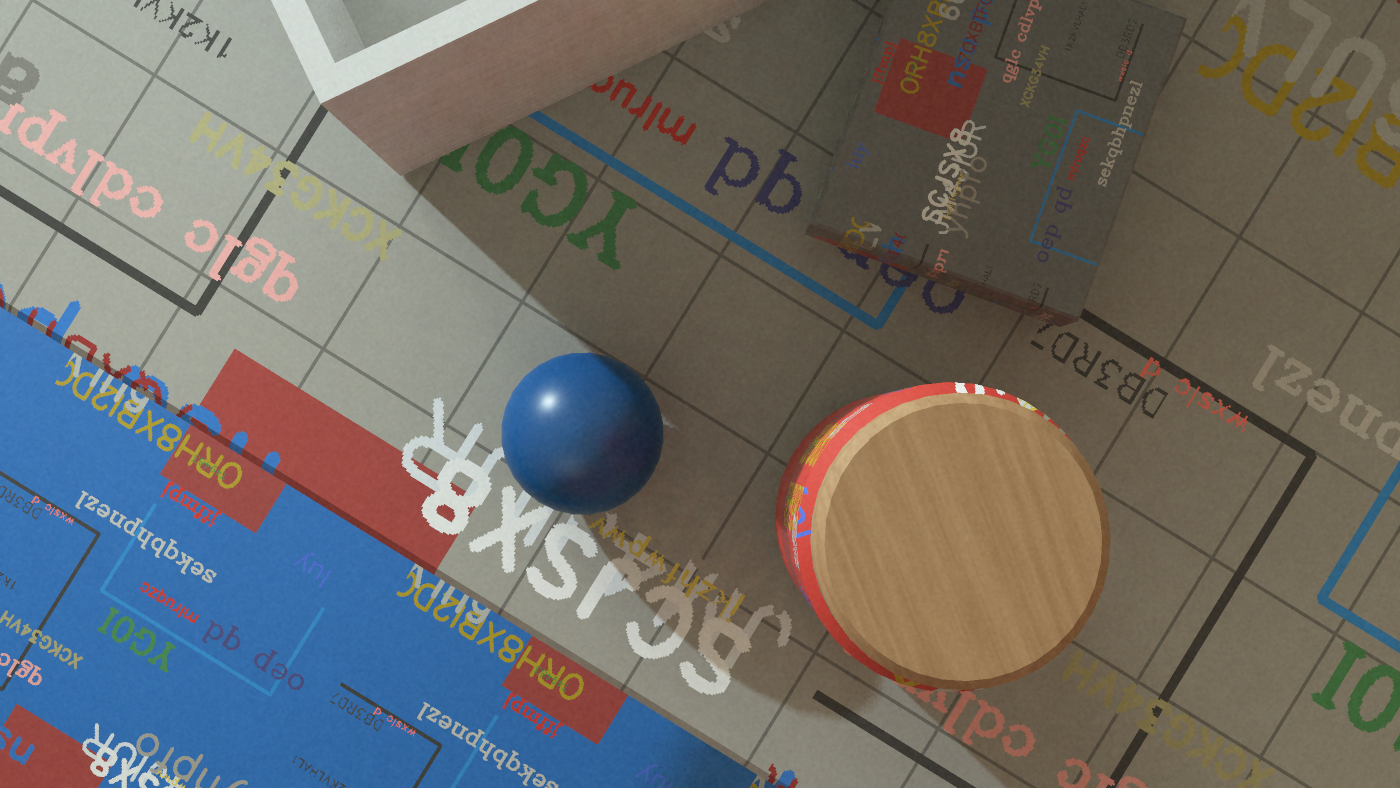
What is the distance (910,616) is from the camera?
1.375ft

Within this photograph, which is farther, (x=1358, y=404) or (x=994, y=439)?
(x=1358, y=404)

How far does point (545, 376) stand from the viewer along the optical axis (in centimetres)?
52.2

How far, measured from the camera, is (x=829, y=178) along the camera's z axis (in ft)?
1.728

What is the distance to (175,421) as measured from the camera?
46.48 inches

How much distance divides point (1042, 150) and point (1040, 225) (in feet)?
0.060

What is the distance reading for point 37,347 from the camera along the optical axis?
3.875ft

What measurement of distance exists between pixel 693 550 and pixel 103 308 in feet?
0.533

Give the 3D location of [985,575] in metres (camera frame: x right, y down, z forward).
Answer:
(0.055, 0.035, 0.419)

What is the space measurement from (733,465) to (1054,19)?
0.447 feet

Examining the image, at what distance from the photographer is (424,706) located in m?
1.178

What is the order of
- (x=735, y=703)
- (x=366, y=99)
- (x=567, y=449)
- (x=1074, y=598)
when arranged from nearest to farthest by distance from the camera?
(x=1074, y=598)
(x=366, y=99)
(x=567, y=449)
(x=735, y=703)

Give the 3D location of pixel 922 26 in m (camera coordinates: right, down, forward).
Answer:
(0.054, -0.089, 0.527)

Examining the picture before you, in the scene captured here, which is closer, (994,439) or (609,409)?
(994,439)

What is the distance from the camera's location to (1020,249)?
1.726 ft

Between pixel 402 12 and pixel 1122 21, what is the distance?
0.180 meters

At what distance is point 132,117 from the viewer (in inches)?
21.85
